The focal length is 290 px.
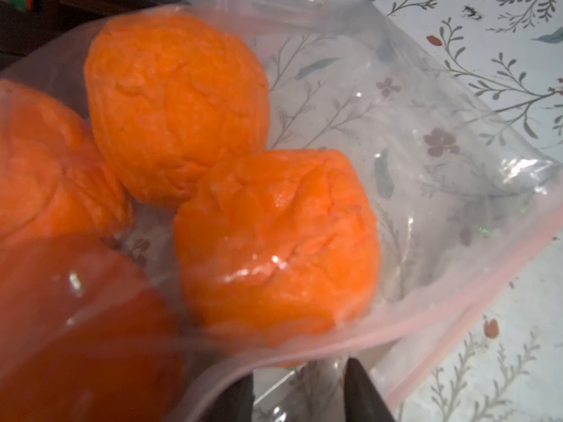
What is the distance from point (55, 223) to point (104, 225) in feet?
0.044

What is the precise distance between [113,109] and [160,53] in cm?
2.2

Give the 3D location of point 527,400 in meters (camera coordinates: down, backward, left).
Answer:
(0.063, -0.100, -0.087)

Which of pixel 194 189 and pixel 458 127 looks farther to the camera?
pixel 458 127

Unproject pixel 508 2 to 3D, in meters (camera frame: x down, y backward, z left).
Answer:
(-0.142, -0.203, -0.165)

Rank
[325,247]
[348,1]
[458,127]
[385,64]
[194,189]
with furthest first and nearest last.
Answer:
[348,1]
[385,64]
[458,127]
[194,189]
[325,247]

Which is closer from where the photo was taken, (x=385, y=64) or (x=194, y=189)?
(x=194, y=189)

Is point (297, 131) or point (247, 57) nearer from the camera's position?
point (247, 57)

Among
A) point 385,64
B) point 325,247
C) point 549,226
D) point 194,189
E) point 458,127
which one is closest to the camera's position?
point 325,247

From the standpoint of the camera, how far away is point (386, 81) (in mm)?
175

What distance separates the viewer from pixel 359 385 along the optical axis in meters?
0.080

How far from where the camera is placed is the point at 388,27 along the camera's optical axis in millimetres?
198

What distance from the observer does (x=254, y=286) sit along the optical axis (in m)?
0.079

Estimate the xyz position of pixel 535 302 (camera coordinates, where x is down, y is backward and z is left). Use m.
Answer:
(0.034, -0.114, -0.103)

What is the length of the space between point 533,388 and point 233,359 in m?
0.107

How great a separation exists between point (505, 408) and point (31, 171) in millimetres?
168

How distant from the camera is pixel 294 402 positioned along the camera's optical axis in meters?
0.106

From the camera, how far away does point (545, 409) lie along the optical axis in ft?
0.324

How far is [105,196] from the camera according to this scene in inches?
3.93

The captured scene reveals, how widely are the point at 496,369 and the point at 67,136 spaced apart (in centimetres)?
16.7

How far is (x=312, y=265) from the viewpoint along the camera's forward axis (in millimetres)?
80

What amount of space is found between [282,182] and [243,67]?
0.155 feet

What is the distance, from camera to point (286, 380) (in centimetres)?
10.9
